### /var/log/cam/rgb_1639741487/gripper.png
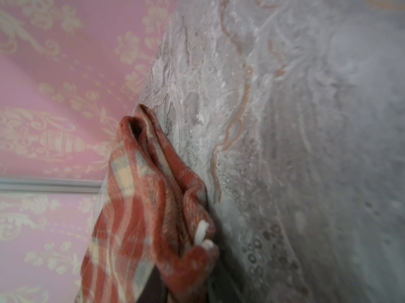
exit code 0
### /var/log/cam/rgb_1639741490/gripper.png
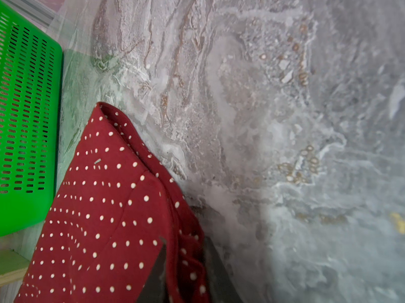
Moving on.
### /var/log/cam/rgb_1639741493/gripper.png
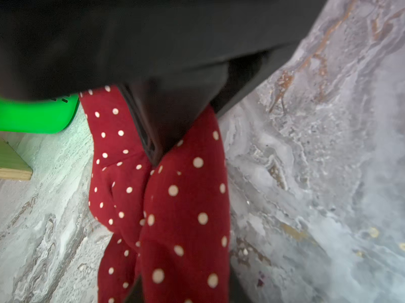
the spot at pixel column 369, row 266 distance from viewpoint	8.1 cm
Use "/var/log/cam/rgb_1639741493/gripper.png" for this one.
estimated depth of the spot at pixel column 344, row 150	9.2 cm
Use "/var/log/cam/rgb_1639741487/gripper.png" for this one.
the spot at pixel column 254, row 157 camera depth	8.8 cm
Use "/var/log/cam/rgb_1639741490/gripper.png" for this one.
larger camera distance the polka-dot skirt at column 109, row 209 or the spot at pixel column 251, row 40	the polka-dot skirt at column 109, row 209
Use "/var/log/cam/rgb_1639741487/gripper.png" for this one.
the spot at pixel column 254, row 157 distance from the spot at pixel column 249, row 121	1.9 cm
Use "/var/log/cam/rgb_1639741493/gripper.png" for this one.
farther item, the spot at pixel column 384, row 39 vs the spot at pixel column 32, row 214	the spot at pixel column 32, row 214
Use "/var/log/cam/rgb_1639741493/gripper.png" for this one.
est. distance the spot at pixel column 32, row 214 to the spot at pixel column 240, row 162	27.3 cm
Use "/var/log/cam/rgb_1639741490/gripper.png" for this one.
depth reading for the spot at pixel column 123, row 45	18.2 cm
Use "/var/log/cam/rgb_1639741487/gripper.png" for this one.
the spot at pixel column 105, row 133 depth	41.5 cm
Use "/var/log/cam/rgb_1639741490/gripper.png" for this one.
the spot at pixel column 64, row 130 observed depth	25.1 cm
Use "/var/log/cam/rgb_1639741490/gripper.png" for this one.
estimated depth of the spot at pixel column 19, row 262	25.5 cm
